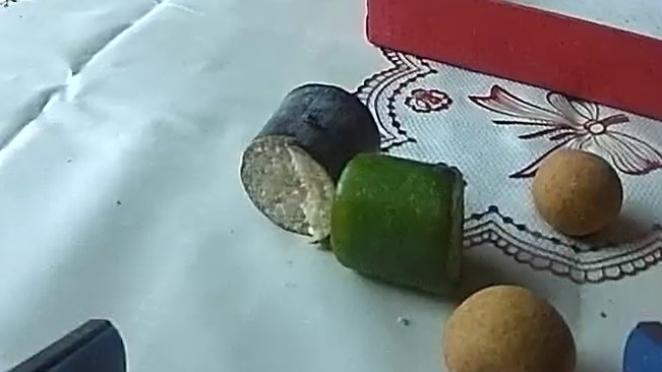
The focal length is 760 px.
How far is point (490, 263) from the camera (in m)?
0.21
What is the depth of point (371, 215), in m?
0.19
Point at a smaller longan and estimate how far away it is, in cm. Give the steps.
Position in the image: (576, 185)
Edge pixels: (532, 192), (622, 192)
Apparent size = 622 − 532 = 90 px
Real size ≈ 2.8 cm
Depth = focal length × real size ÷ apparent size = 760 × 2.8 ÷ 90 = 23.6 cm
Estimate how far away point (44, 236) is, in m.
0.21
